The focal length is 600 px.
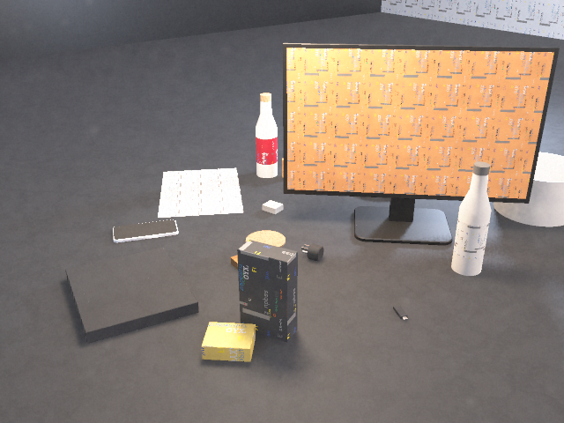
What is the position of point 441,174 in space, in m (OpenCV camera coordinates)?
(0.356, -0.084, 1.335)

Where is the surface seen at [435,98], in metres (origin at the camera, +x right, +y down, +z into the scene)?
(0.326, -0.240, 1.262)

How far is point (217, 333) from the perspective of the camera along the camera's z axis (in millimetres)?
1003

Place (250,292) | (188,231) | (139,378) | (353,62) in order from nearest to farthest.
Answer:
(139,378), (250,292), (353,62), (188,231)

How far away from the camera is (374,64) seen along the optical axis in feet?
4.085

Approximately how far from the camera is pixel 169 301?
1094 mm

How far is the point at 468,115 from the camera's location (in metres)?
1.270

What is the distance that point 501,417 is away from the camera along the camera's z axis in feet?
2.852

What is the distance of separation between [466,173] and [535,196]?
0.189 meters

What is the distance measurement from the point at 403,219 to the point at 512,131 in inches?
12.22

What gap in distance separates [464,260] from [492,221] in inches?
10.84

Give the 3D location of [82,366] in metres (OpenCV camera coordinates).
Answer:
(-0.326, 0.253, 0.973)

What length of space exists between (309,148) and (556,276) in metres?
0.580

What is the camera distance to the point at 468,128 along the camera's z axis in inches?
50.51

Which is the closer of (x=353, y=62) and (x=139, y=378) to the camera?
(x=139, y=378)

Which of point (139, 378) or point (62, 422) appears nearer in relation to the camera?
point (62, 422)

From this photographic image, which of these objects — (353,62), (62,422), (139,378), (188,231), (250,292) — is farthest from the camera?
(188,231)

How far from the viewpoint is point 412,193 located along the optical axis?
1363mm

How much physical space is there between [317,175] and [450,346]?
20.32 inches

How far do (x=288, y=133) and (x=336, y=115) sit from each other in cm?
11.3

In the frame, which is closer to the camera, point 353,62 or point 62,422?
point 62,422

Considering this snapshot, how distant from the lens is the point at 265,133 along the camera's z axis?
5.302 ft

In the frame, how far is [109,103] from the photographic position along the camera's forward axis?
236.0cm
